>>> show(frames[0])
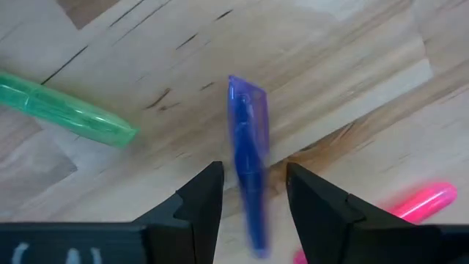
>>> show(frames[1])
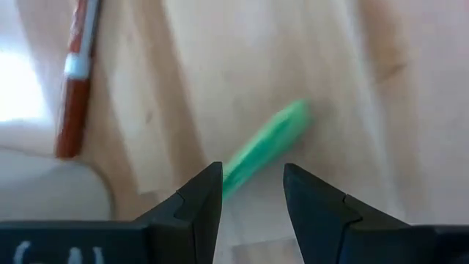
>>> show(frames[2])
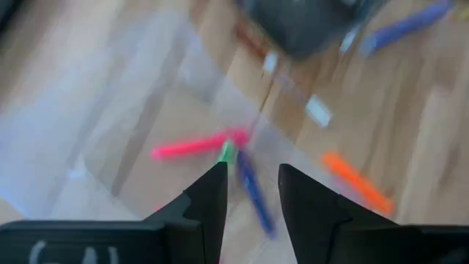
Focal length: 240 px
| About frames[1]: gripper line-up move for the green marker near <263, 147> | 0.3 cm to the right; 0.9 cm up |
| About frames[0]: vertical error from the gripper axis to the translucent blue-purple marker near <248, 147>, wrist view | 2.0 cm up |
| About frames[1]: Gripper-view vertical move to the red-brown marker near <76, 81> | up |
